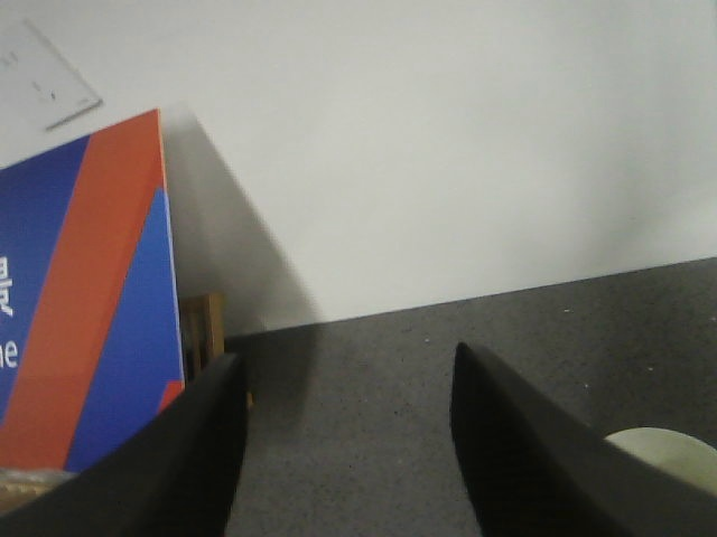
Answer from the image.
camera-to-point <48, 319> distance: 0.61 meters.
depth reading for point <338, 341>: 0.70 meters.
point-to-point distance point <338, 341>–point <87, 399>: 0.29 meters.
